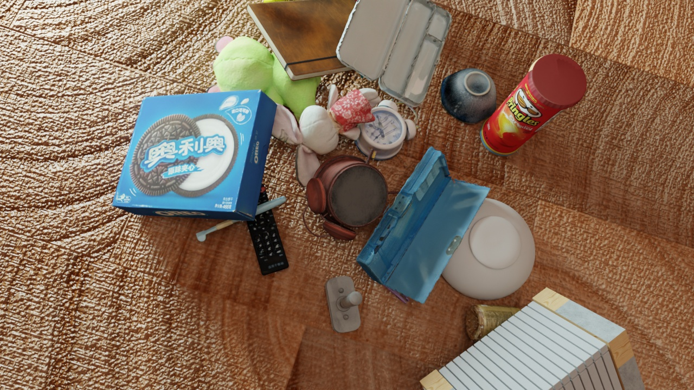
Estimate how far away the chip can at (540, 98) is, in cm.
82.4
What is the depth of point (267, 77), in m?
0.805
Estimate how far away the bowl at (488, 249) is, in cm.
83.2
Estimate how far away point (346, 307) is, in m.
0.737
